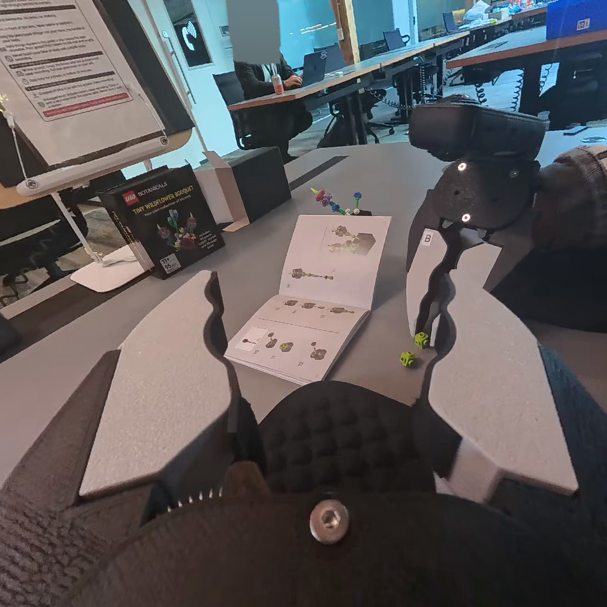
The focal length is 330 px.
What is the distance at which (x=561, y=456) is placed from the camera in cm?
5.8

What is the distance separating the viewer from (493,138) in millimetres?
181

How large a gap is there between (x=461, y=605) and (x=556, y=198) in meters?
0.291

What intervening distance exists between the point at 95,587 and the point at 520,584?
0.055 metres

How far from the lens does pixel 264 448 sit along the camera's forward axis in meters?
0.219

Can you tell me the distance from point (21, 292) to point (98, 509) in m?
2.530

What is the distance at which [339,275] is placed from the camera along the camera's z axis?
0.348 m

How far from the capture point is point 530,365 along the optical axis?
7.6cm

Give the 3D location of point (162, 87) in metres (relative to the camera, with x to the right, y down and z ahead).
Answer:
(-0.224, -0.357, 0.557)

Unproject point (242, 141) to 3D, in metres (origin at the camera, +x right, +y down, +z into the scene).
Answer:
(-0.559, -1.597, 3.250)

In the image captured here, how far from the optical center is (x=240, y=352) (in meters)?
0.325

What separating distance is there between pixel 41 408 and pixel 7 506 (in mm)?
352

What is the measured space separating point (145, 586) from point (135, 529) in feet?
0.036

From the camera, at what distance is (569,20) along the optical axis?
1.191 meters

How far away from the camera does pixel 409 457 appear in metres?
0.185

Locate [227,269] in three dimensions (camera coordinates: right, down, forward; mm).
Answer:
(-101, -52, 484)

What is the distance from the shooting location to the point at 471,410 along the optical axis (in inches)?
2.66

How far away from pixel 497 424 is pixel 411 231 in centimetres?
23.6
